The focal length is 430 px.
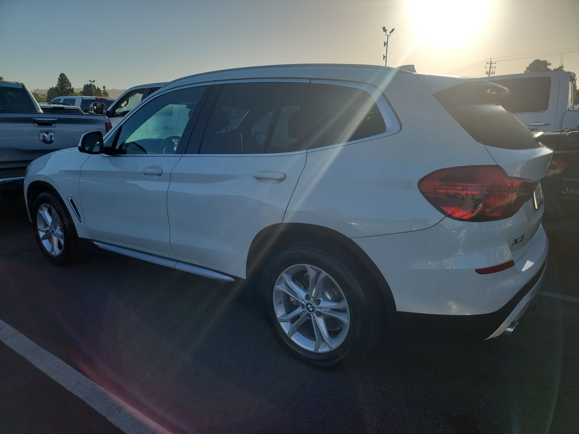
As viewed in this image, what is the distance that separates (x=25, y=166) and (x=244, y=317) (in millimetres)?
4354

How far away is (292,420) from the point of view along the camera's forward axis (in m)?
2.32

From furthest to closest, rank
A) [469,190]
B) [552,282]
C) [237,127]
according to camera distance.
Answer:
[552,282] → [237,127] → [469,190]

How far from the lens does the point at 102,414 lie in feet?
7.72

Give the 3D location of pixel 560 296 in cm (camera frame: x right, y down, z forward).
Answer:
(229, 67, 365)

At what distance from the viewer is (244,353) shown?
2.95 m

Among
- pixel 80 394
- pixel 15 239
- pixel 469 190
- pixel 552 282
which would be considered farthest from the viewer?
pixel 15 239

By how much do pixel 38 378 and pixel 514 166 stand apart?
2993 millimetres

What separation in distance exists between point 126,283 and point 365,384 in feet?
8.55

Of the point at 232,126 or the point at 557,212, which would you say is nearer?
the point at 232,126

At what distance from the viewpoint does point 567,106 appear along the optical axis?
22.4ft

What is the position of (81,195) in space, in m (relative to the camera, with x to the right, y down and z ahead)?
(-1.92, -0.20, 3.99)

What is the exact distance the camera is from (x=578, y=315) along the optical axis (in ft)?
10.9

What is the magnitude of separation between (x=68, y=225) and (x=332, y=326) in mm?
2913

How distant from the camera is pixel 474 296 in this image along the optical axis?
83.0 inches

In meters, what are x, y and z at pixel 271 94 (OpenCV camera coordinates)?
(-0.12, -0.82, 2.90)

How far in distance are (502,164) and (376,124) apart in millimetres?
667

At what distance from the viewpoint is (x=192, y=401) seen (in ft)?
8.09

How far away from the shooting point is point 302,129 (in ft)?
8.74

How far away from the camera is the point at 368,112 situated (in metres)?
2.42

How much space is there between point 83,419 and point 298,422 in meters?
1.16

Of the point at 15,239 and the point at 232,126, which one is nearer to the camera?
the point at 232,126

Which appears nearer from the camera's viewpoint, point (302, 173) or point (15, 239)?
point (302, 173)
